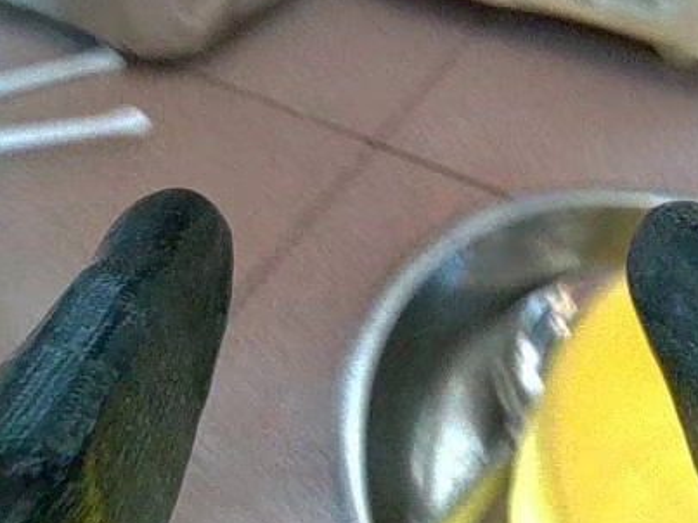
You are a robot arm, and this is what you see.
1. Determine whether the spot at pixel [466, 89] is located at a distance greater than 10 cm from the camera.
Yep.
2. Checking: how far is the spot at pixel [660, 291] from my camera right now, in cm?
9.0 cm or so.
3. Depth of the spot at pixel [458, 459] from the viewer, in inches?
Looks like 6.8 in.
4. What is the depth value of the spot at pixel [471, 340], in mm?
Around 194 mm.
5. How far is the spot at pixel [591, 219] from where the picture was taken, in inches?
8.4 in, roughly.
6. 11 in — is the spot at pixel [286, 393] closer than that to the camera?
Yep.
